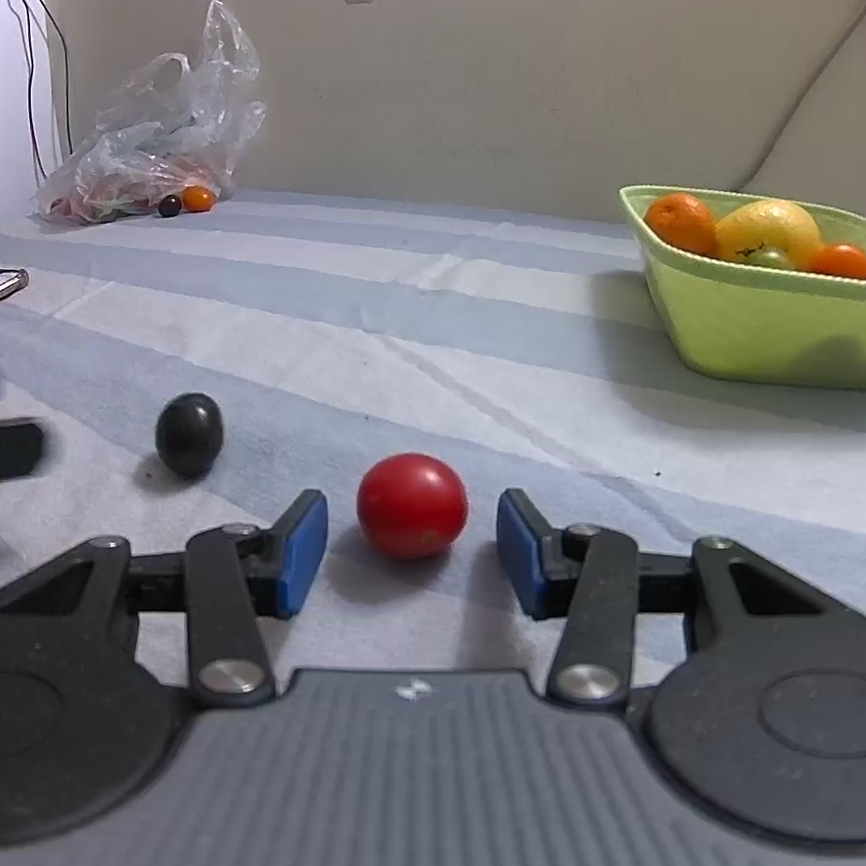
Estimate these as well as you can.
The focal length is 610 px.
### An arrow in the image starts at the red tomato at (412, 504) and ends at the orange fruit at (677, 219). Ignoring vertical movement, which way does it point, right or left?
right

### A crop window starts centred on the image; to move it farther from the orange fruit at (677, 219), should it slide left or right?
left

